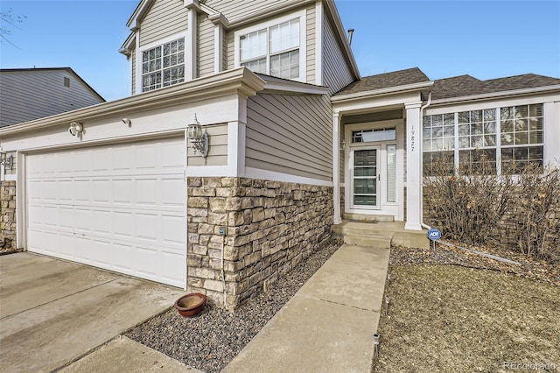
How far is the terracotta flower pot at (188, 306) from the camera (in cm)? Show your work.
Endpoints: (174, 305), (204, 305)
Real size ≈ 34.6 cm
Apparent size = 204 - 174 = 30 px
Focal length ≈ 250 px
Distance = focal length * real size / apparent size = 250 * 34.6 / 30 = 288.3 cm
